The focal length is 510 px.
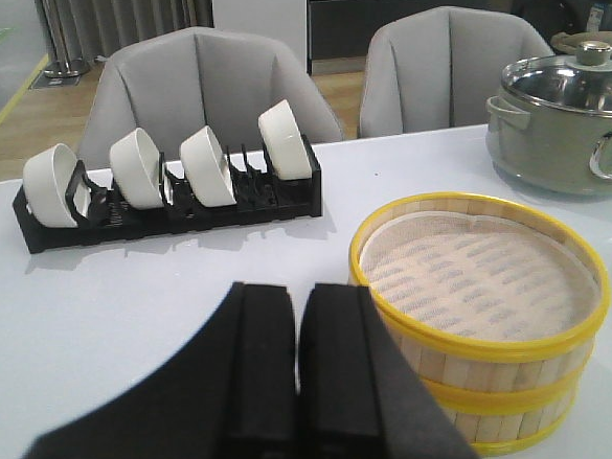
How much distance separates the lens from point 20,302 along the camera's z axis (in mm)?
610

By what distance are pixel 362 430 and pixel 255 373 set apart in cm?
2.0

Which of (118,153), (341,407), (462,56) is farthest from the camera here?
(462,56)

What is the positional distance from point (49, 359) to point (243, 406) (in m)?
0.541

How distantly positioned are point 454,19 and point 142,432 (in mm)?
1186

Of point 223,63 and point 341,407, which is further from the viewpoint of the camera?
point 223,63

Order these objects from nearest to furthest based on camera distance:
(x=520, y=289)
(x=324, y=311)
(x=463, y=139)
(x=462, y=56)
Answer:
(x=324, y=311)
(x=520, y=289)
(x=463, y=139)
(x=462, y=56)

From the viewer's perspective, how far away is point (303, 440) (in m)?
0.074

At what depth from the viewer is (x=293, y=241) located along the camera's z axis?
69.7 cm

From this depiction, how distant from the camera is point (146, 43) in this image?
0.964 metres

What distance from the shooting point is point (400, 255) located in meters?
0.523

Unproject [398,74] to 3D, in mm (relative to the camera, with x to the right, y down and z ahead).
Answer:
(193, -324, 1066)

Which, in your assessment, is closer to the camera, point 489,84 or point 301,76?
point 301,76

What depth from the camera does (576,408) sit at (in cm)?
48.1

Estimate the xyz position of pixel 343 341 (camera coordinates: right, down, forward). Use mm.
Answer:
(7, 20, 91)

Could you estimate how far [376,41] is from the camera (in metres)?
1.070

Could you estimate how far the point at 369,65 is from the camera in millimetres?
1051

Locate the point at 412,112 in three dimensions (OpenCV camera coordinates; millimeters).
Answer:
(228, -250, 1090)

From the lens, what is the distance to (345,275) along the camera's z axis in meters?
0.638

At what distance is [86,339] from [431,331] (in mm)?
376

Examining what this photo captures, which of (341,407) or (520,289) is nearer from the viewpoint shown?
(341,407)

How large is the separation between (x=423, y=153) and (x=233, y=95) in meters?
0.385

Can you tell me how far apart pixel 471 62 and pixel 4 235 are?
94.2cm
